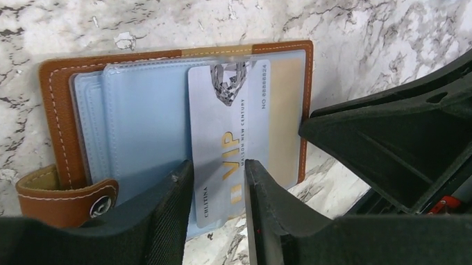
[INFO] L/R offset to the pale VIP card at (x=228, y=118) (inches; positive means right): 0.2
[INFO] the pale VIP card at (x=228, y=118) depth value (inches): 6.3
